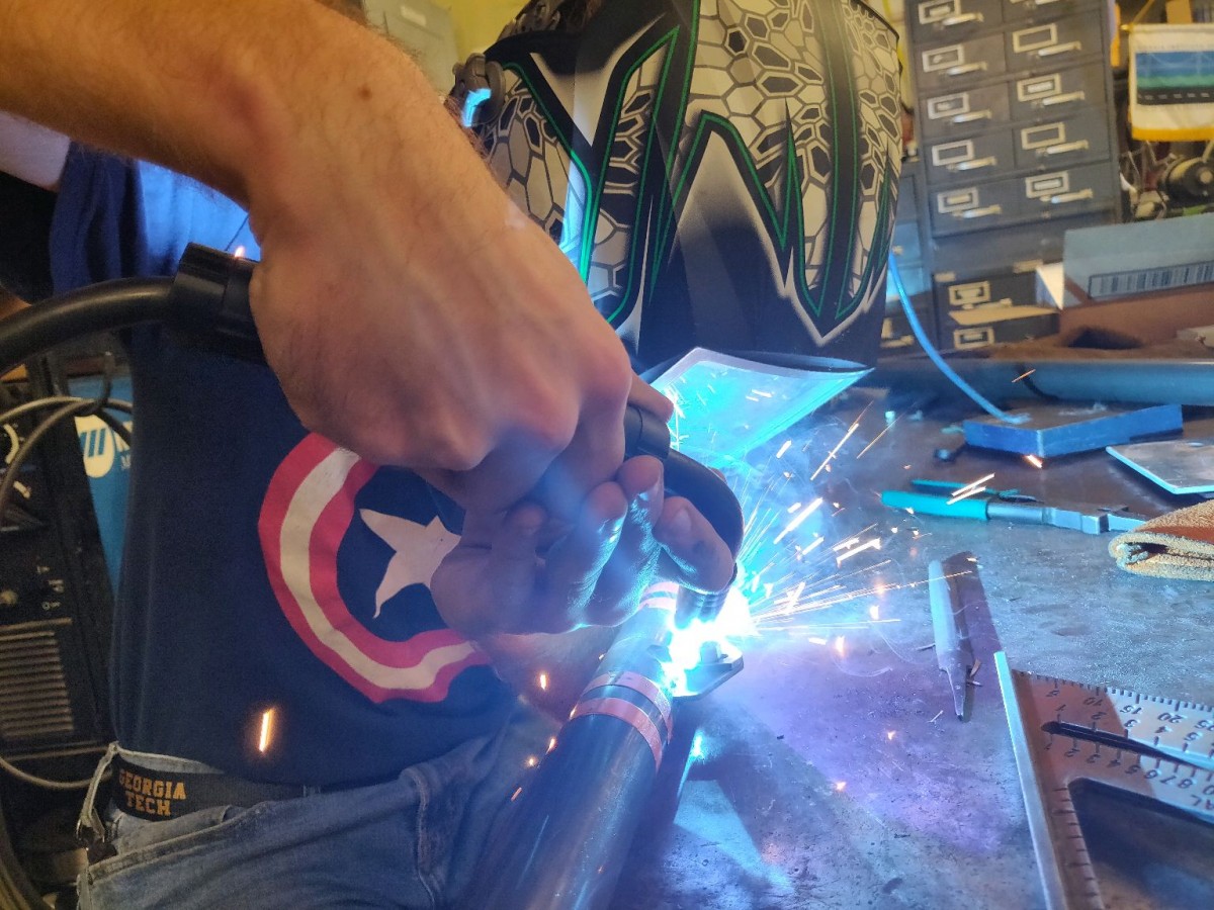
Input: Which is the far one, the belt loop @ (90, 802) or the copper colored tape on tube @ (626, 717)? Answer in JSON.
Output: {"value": "belt loop"}
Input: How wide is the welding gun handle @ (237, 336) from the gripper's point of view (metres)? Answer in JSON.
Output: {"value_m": 0.036}
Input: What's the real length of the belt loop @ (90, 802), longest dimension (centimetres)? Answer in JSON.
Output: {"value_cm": 6.4}
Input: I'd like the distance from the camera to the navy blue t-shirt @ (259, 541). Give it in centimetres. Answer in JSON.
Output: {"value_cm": 54.1}
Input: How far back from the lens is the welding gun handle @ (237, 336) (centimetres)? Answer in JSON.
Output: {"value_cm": 32.0}
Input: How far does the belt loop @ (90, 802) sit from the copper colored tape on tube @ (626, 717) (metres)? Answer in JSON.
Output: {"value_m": 0.354}
